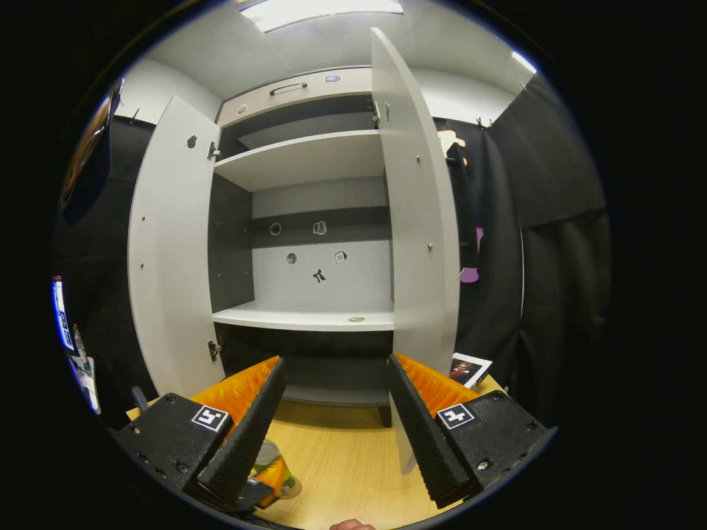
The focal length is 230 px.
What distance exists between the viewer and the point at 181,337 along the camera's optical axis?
14.07 inches

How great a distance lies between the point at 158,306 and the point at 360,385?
511mm

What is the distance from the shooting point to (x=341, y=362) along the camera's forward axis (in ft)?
2.010

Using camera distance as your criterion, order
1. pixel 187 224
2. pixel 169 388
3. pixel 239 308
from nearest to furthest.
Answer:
pixel 169 388, pixel 187 224, pixel 239 308

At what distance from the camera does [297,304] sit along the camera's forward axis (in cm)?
68.2

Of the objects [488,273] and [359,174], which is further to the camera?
[488,273]

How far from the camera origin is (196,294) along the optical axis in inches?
17.16

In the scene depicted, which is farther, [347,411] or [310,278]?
[310,278]

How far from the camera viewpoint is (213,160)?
460 mm

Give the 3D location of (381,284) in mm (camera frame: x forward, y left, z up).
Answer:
(695, -87, -68)

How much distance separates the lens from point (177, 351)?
1.095ft

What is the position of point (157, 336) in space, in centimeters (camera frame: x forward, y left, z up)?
(28.3, 39.0, -15.5)

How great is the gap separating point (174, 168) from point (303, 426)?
0.779 meters

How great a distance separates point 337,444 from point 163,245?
0.632 metres

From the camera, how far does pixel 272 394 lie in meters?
0.100

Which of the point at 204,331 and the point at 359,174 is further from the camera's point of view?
the point at 359,174

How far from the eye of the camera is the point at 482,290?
2.930 ft

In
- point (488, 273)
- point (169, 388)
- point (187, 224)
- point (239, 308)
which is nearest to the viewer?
point (169, 388)

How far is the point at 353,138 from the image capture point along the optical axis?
413 mm

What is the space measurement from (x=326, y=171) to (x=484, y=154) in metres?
0.907

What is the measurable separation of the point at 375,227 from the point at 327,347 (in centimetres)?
47.3

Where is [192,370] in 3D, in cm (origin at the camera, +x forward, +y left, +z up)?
(36.2, 38.0, -28.1)

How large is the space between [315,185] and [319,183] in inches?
0.63
